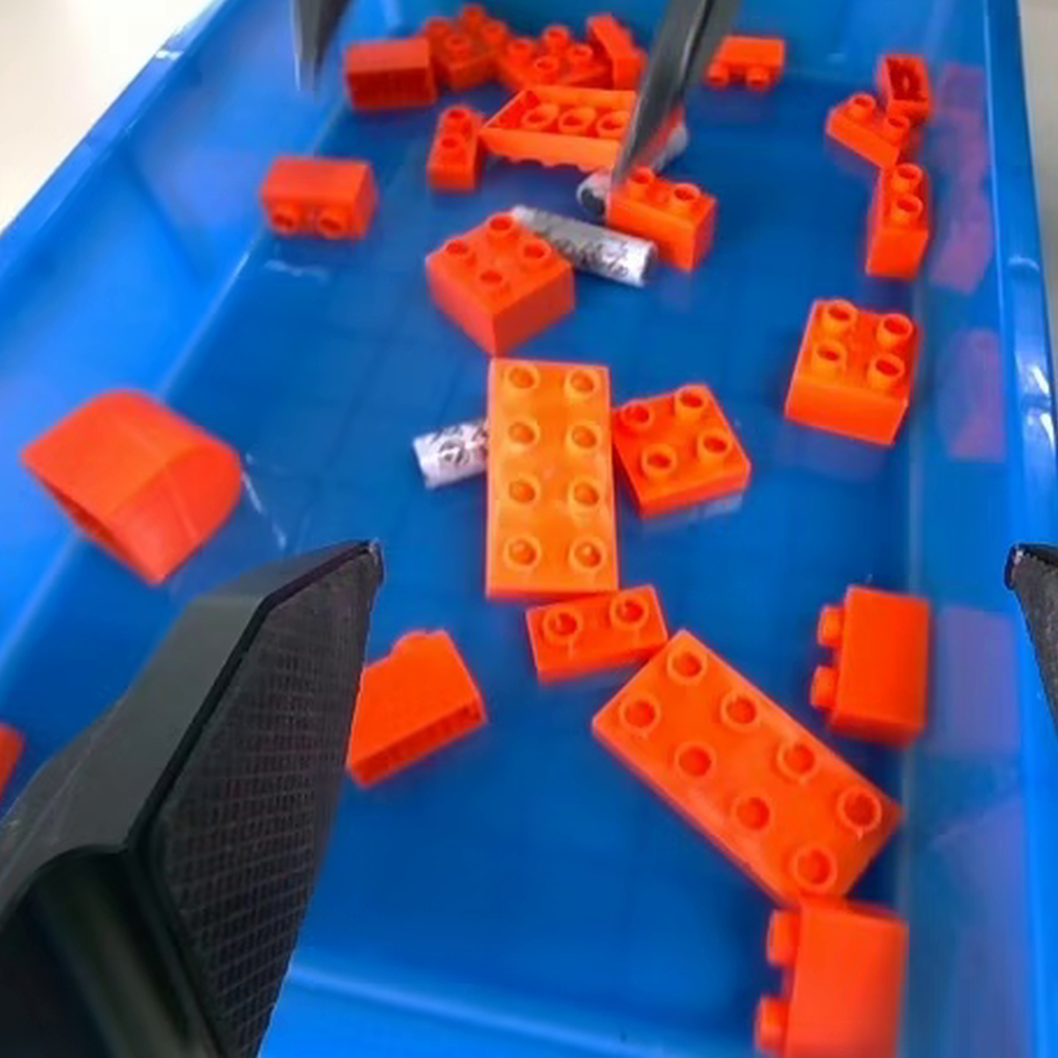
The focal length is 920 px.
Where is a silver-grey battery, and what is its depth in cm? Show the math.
Location: (619, 256)
Opposite edges: (533, 231), (649, 266)
Size in the image = sqrt((649 - 533)**2 + (266 - 231)**2) = 121 px
True size ~ 3.7 cm
Depth = focal length * true size / size in the image = 920 * 3.7 / 121 = 28.1 cm
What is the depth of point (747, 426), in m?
0.247
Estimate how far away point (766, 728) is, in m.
0.189
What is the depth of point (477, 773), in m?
0.194
